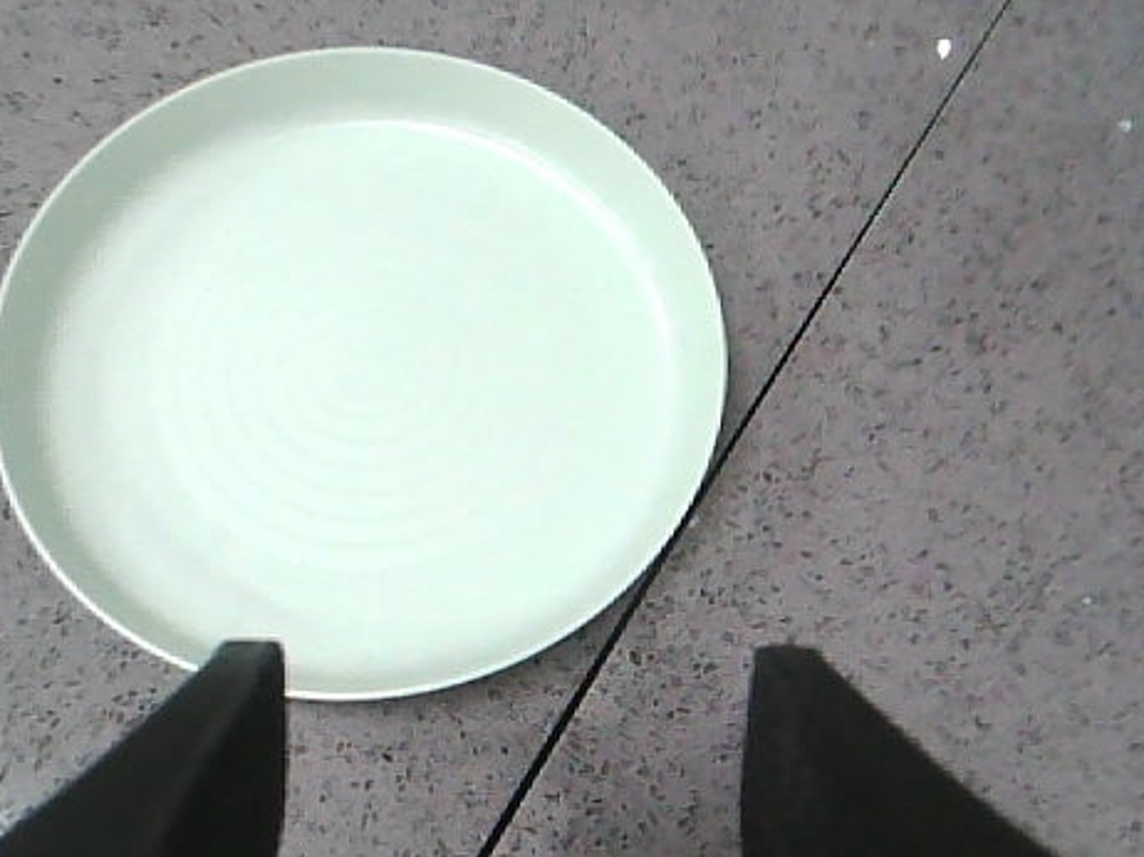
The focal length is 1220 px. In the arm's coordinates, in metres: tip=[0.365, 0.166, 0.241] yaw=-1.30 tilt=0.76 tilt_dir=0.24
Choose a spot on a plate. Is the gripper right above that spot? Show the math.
Plate: pixel (360, 335)
Where the gripper would land: (479, 842)
Error right in the picture ≈ -0.037 m
Error up in the picture ≈ 0.133 m
Picture right, in the arm's axes = (cos(yaw), sin(yaw)) = (cos(-1.30), sin(-1.30)) = (0.267, -0.964)
Picture up, in the arm's axes = (-sin(yaw), cos(yaw)) = (0.964, 0.267)
Move = error right × picture right + error up × picture up = -0.037 × (0.267, -0.964) + 0.133 × (0.964, 0.267) = (0.118, 0.071) m
Target = tip + move = (0.365, 0.166) + (0.118, 0.071) = (0.483, 0.237) m
Distance to move = √(0.118² + 0.071²) = 0.138 m
Lined up (within 0.02 m)? 0.138 ≥ 0.02, so no
